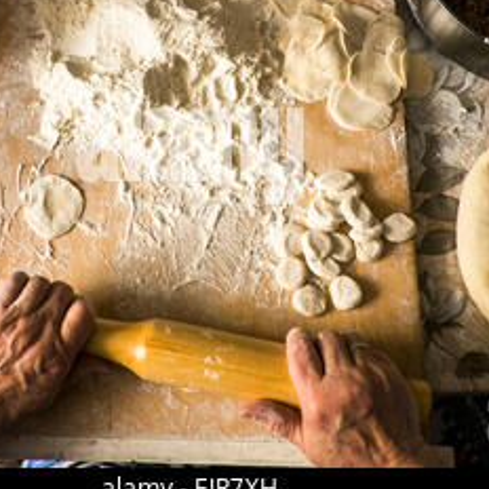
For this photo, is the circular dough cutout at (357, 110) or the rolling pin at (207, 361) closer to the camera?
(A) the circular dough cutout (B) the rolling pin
(B)
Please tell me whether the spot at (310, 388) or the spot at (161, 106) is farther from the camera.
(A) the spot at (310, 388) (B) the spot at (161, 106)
(B)
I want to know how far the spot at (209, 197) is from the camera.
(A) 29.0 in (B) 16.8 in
(A)
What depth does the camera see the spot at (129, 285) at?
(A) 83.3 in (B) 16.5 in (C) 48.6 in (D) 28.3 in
(D)
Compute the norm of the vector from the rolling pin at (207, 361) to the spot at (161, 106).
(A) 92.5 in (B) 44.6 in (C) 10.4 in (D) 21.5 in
(C)
